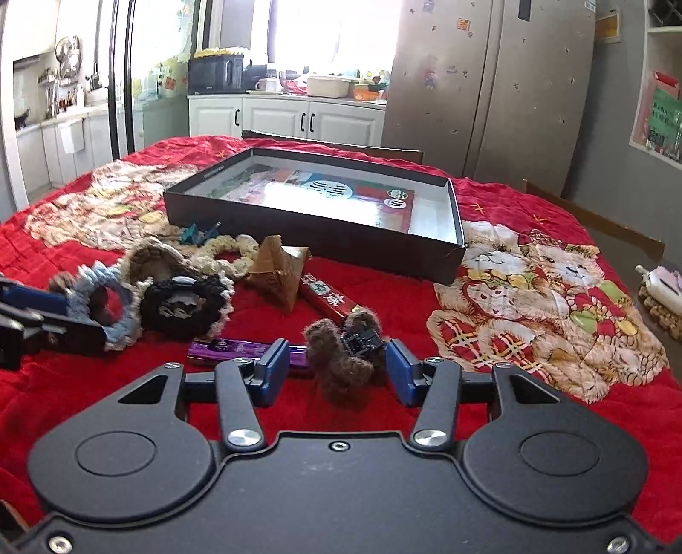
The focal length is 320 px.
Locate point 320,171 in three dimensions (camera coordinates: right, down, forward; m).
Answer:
(-0.028, -0.149, 0.472)

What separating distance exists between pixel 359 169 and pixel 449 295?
264 millimetres

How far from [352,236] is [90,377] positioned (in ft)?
0.78

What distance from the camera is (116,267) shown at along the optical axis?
0.19 meters

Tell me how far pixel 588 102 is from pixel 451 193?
1.38m

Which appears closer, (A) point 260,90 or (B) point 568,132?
(B) point 568,132

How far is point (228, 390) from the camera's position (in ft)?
0.24

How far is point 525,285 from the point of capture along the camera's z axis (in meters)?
0.29

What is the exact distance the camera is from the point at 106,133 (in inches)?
71.19

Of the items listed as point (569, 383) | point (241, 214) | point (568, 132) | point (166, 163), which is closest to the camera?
point (569, 383)

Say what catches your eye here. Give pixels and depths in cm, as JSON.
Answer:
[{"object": "purple tube", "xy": [222, 347], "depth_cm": 18.8}, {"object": "red stick", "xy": [333, 300], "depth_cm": 23.7}, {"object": "black scrunchie", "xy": [183, 307], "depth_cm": 20.8}]

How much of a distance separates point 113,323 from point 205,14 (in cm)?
254.9

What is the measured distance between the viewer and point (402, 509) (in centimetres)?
3.8

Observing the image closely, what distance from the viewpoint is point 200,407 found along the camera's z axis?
0.15 meters

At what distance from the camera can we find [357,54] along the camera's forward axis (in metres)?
1.81

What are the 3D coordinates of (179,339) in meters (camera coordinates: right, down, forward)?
(-0.110, 0.048, 0.195)

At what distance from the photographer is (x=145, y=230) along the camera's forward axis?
1.028ft

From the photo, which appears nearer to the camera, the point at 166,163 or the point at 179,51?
the point at 166,163
